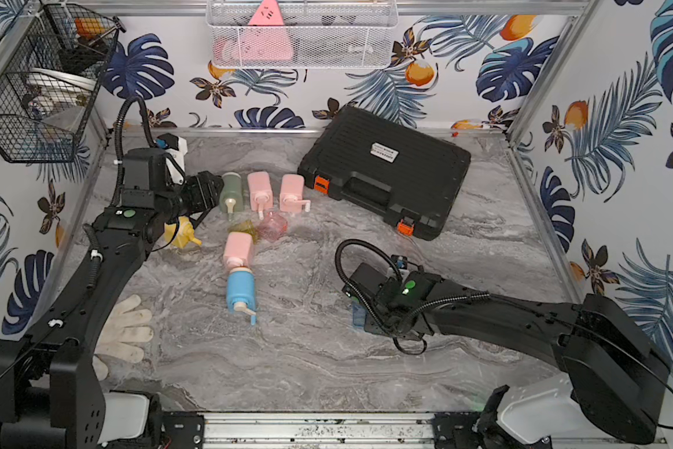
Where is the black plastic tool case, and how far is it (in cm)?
(426, 178), 104.9 cm
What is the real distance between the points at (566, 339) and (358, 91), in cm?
84.1
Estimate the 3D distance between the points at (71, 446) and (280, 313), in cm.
52.9
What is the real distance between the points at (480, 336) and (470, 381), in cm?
35.4
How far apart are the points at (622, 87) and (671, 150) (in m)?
0.180
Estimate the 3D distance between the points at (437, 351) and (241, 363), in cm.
39.4
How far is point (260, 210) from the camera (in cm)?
105.6
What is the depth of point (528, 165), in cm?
121.6
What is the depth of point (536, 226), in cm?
107.6
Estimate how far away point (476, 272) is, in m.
0.973
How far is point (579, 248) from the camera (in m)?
0.995
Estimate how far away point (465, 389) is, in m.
0.819
